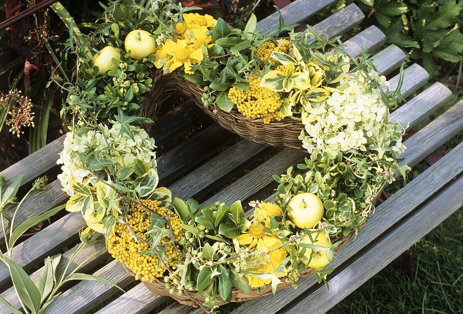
Input: From this photo, how wide is the yellow berry cluster at pixel (134,245), in cm? Answer in JSON.
Output: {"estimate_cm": 11.5}
Input: What's the camera's distance to the white hydrangea flower head at pixel (348,119), in cm? Answer in JSON.
Output: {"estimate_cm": 94.3}
Input: How wide must the gripper open to fit around the white hydrangea flower head at pixel (348,119), in cm? Answer in JSON.
Output: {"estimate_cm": 14.0}
Input: Compute the real length of the long green leaf at pixel (91,278). Use cm. Answer in JSON.
Output: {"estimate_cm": 9.6}
Input: What width must the gripper clear to close on the yellow apple at pixel (305,210), in cm? Answer in JSON.
Output: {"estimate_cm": 5.4}
